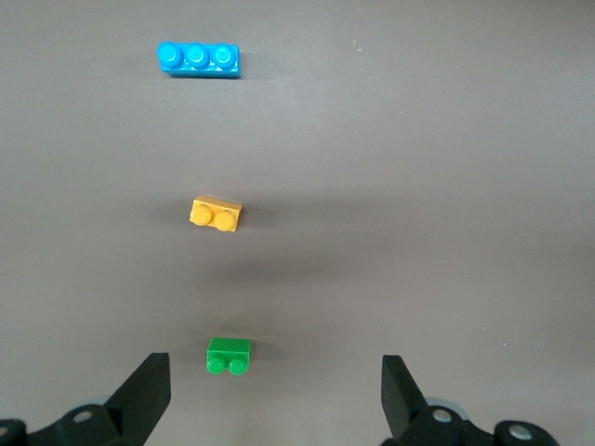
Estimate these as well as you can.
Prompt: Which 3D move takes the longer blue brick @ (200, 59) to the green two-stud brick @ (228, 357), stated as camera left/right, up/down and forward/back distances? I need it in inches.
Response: right by 0.5, then down by 15.6, then forward by 4.0

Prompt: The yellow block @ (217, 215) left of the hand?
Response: yes

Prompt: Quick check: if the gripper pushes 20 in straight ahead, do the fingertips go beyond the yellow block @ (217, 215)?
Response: yes

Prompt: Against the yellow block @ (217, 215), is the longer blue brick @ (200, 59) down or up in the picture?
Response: up

